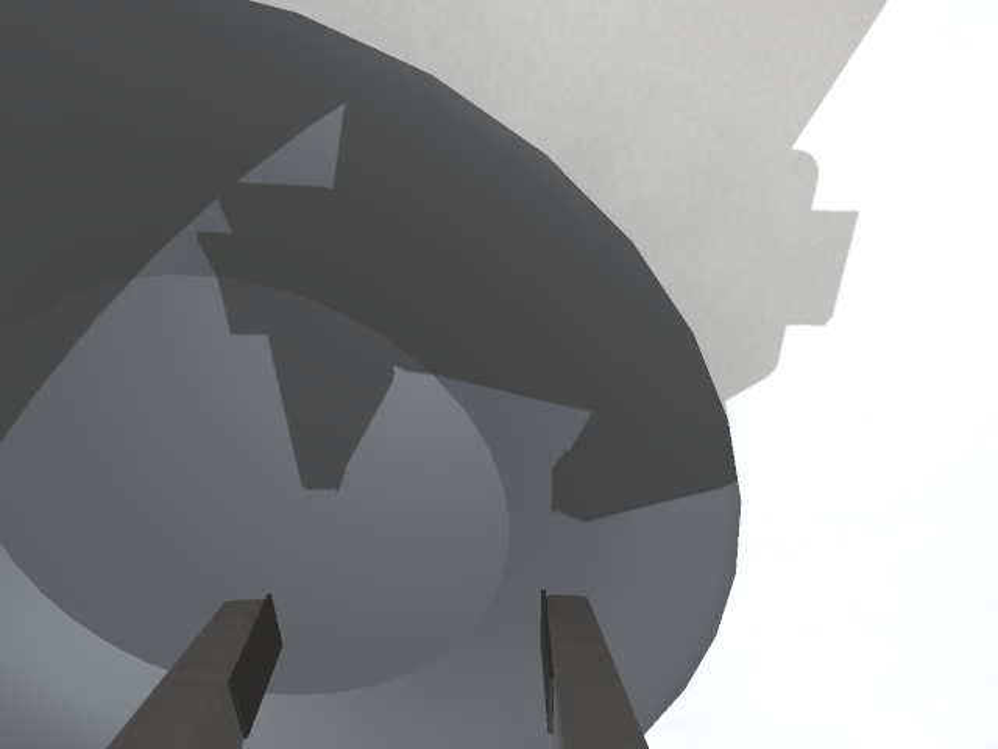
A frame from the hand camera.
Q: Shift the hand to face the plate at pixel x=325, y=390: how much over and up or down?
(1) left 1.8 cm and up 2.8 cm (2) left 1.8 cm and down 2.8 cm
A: (1)
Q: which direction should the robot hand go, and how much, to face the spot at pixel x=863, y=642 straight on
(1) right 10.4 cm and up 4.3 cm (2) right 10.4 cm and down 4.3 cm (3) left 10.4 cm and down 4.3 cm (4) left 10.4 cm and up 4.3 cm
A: (2)
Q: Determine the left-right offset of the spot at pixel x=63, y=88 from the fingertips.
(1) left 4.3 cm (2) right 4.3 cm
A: (1)
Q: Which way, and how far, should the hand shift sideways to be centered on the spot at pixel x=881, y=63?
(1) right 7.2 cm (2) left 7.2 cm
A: (1)
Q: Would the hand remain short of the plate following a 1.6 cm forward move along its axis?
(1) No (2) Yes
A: (2)
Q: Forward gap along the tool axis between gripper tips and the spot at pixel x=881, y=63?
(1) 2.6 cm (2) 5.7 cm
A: (1)
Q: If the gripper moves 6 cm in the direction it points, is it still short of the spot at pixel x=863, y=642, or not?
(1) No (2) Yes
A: (1)
